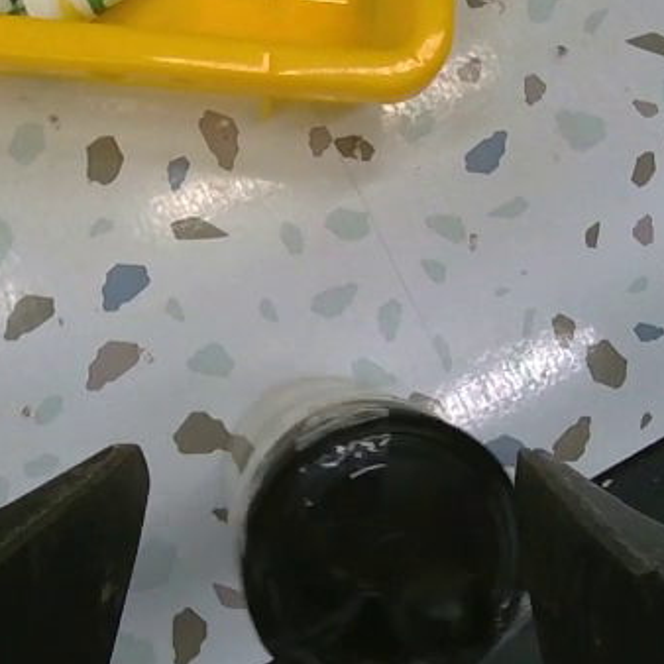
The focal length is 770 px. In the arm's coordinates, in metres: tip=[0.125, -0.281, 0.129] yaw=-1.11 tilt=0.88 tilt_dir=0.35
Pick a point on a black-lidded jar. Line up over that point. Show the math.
Black-lidded jar: at (372, 513)
Going straight down, the gripper lands at: (326, 468)
Gap right in the picture ≈ 0.009 m
Gap up in the picture ≈ -0.008 m
Picture right, in the arm's axes = (cos(yaw), sin(yaw)) = (cos(-1.11), sin(-1.11)) = (0.445, -0.896)
Picture up, in the arm's axes = (-sin(yaw), cos(yaw)) = (0.896, 0.445)
Move = gap right × picture right + gap up × picture up = 0.009 × (0.445, -0.896) + (-0.008) × (0.896, 0.445) = (-0.003, -0.012) m
Goal = tip + move = (0.125, -0.281) + (-0.003, -0.012) = (0.122, -0.293) m
Length of the move = √((-0.003)² + (-0.012)²) = 0.012 m
Already lined up (within 0.02 m)? 0.012 < 0.02, so yes
